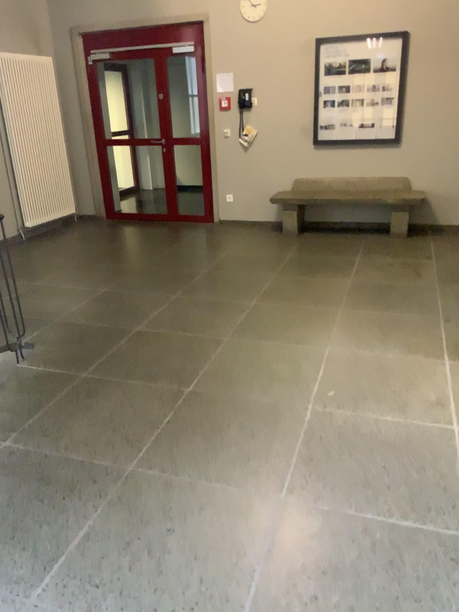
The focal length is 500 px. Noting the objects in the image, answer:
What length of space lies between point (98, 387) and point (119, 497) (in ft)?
3.07

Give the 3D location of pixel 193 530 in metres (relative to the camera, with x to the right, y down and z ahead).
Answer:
(-0.13, 0.87, 1.90)

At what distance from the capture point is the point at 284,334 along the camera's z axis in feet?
11.3

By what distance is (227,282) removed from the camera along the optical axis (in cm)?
447

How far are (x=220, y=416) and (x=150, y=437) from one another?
0.37m

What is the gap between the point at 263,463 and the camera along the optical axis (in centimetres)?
223

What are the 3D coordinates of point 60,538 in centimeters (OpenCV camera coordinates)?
(-63, 90, 189)

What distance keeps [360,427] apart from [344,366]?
62cm

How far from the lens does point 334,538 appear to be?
183 centimetres

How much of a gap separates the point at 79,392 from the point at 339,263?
2.89m

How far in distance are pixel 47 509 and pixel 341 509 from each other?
1176 mm

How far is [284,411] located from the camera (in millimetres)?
2609

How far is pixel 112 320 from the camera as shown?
3.79 metres

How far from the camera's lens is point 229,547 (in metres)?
1.82

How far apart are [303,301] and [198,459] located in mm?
1977

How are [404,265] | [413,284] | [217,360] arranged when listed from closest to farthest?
[217,360]
[413,284]
[404,265]

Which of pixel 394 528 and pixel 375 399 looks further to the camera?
pixel 375 399

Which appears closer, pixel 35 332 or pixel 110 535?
pixel 110 535

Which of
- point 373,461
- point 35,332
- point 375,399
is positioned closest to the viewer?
point 373,461

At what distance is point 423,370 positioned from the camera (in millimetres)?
2928

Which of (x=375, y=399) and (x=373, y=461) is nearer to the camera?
(x=373, y=461)

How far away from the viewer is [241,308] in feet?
12.8

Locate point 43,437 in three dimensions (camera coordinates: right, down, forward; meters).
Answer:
(-0.92, 0.68, 2.49)
